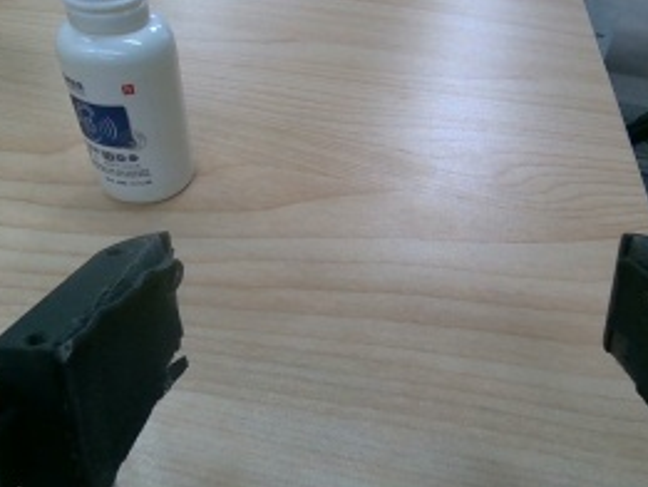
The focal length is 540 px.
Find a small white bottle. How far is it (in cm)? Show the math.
Location: (117, 53)
Endpoints: (63, 74), (174, 57)
Span in pixels = √((174 - 63)² + (74 - 57)²) = 112 px
True span ≈ 2.8 cm
Depth = focal length × true span / span in pixels = 540 × 2.8 / 112 = 13.5 cm
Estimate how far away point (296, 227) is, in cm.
16.7
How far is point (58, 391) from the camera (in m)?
0.061
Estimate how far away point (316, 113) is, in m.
0.212
